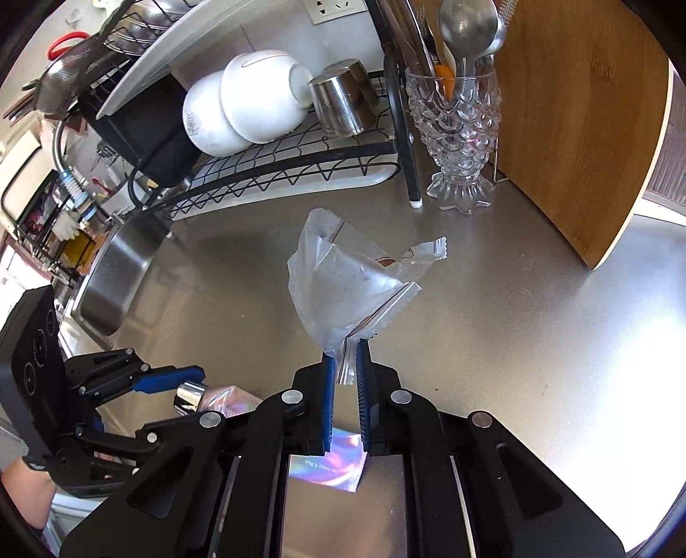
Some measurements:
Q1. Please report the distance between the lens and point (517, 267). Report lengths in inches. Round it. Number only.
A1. 7

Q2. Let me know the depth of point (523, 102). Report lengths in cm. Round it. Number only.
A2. 14

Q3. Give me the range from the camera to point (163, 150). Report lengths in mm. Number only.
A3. 352

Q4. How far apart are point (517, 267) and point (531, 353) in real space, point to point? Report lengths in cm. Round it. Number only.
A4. 7

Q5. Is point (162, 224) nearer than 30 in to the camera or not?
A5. yes

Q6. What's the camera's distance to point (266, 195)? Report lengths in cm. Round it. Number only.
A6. 28

